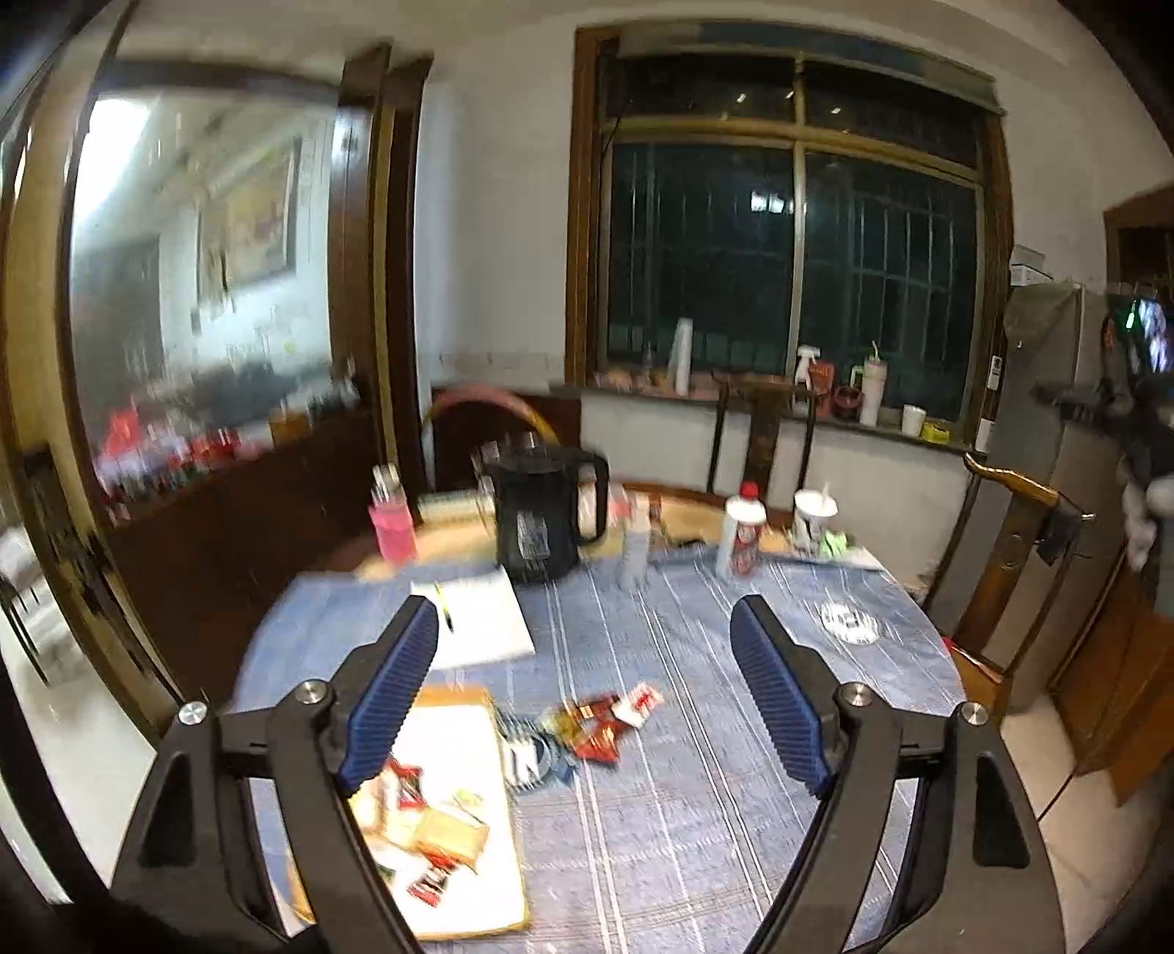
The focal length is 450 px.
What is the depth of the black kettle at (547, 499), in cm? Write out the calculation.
True size ≈ 22.8 cm
Endpoints: (543, 445), (555, 579)
Size in the image = √((555 - 543)² + (579 - 445)²) = 135 px
Distance = focal length × true size / size in the image = 450 × 22.8 / 135 = 76.0 cm
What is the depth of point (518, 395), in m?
1.93
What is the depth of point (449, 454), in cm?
206.1
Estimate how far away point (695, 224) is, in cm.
153.3
